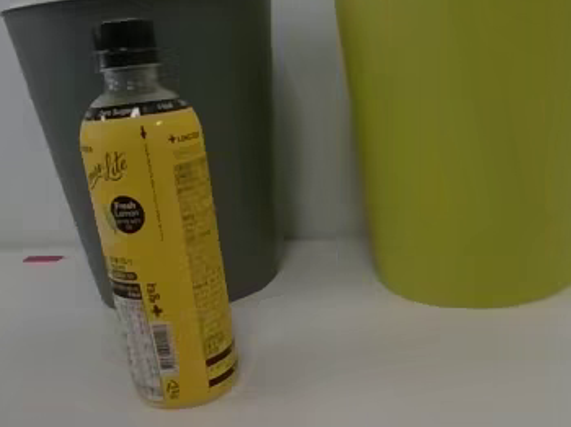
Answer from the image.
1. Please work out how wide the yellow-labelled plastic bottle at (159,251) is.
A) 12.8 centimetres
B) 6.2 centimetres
B
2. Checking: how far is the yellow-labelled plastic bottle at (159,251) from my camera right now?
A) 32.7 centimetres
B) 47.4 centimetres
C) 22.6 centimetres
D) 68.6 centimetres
A
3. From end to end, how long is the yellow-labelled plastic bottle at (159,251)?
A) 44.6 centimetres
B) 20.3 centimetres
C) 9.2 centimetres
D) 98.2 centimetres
B
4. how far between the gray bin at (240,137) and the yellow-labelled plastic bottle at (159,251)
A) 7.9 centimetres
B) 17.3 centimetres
B
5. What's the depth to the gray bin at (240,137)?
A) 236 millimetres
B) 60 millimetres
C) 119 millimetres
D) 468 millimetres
D
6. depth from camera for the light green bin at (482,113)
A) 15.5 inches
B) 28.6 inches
A
